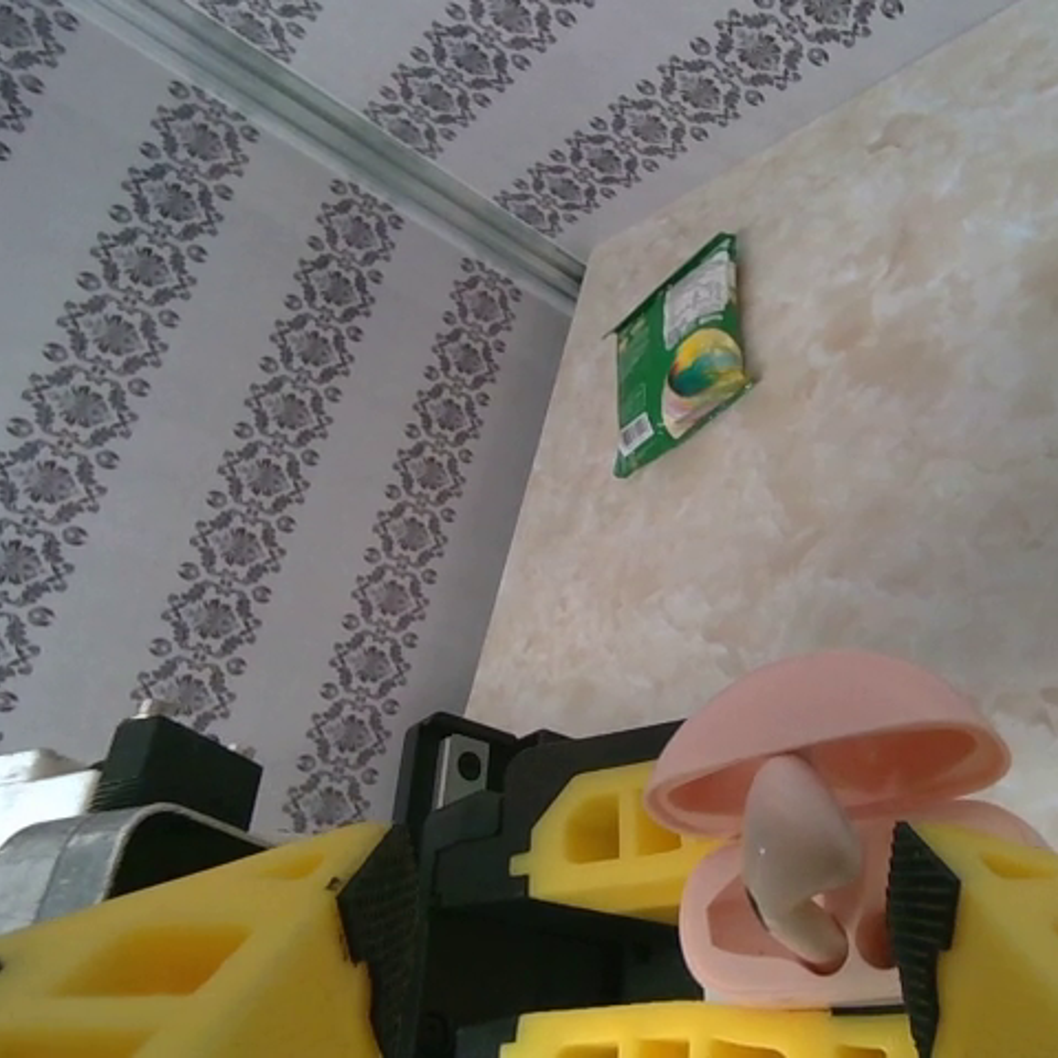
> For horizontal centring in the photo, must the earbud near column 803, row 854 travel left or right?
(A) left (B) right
A
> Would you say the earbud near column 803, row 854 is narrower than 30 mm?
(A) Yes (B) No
A
